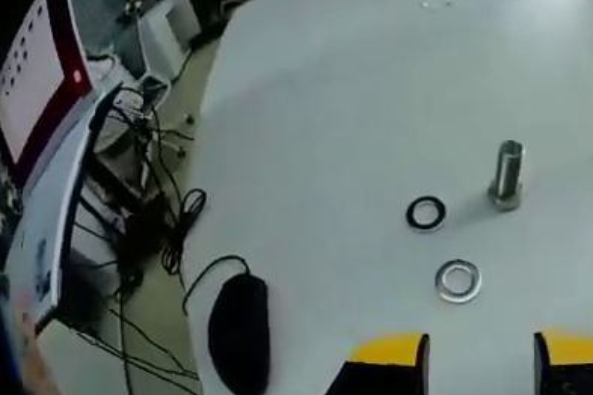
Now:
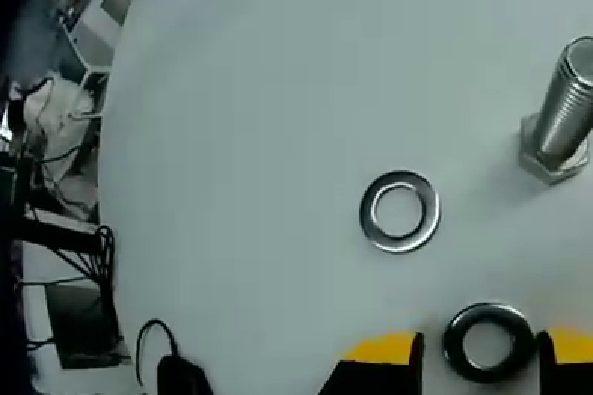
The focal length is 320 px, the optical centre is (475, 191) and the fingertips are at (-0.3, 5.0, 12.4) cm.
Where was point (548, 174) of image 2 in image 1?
[500, 203]
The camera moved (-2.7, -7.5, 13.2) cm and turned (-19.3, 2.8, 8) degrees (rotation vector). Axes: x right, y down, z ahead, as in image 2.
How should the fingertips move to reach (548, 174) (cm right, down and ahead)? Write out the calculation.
In image 1: (500, 203)
Lens distortion: small
Without the rotation = (500, 203) rotated by (19.3, -2.8, -8) degrees = (479, 90)
Disparity in y = 90 - 174 = -84 px
Pixels from centre = 90 - 191 = -101 px
Depth = (focal length × move down - pixels from centre × move ahead) / disparity = (320 × (-7.5) - (-101) × 13.2) / (-84) = (-2400 - (-1333.2)) / (-84) = -1066.8 / (-84) = 12.7 cm
Right of the camera = (x - centre x) × depth / focal length = (548 - 475) × 12.7 / 320 = 2.9 cm
Down from the camera = (y - centre y) × depth / focal length = (174 - 191) × 12.7 / 320 = -0.7 cm
From the fingertips = (right, down, depth) - fingertips = (2.9, -0.7, 12.7) - (-0.3, 5.0, 12.4) = (3.2, -5.7, 0.3) cm
Between the fingers? no
